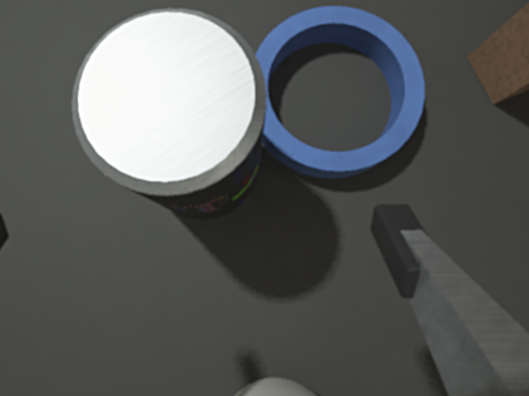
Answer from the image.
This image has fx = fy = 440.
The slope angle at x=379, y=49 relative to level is 90 deg.
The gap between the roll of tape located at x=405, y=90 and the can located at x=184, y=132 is 0.004 meters.
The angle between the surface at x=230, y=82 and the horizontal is 0 deg.
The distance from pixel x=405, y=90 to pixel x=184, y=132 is 0.153 meters.
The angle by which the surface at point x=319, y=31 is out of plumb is 0 deg.
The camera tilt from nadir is 7 deg.
